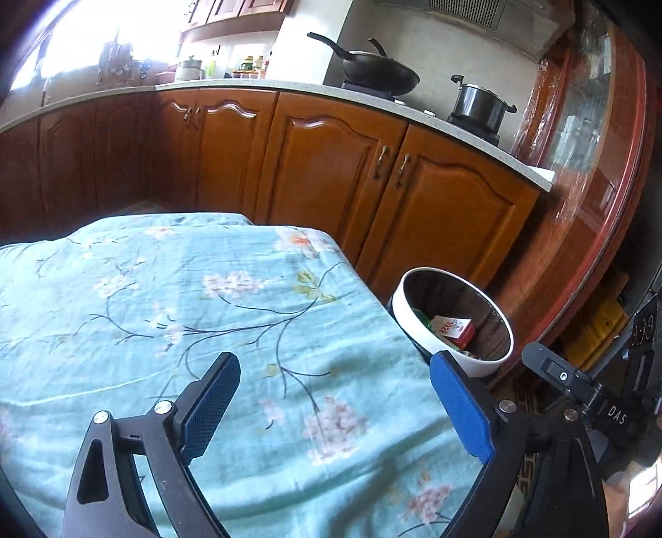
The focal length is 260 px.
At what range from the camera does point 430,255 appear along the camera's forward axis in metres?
0.79

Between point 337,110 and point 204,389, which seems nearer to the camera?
point 204,389

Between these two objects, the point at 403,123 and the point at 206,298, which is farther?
the point at 403,123

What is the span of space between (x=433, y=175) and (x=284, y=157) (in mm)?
508

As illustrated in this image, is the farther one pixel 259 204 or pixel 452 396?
pixel 259 204

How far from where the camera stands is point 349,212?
83.0cm

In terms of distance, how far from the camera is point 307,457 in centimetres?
16.6

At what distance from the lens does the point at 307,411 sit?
7.95 inches

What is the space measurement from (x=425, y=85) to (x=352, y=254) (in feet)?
3.01

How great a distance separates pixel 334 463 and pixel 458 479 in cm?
12.0

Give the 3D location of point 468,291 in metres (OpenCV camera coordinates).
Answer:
(0.230, 0.016, 0.400)

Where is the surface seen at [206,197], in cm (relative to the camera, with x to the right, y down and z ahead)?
(-61.5, -40.8, 106.3)

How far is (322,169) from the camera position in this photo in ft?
2.60

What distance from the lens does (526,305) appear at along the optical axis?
0.60 meters

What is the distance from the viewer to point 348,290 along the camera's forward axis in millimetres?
344

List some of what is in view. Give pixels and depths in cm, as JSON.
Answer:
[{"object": "floral tablecloth", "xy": [207, 315], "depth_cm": 25.3}]

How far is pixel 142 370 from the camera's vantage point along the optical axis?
0.18 meters

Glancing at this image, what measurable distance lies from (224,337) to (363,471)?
0.594 ft
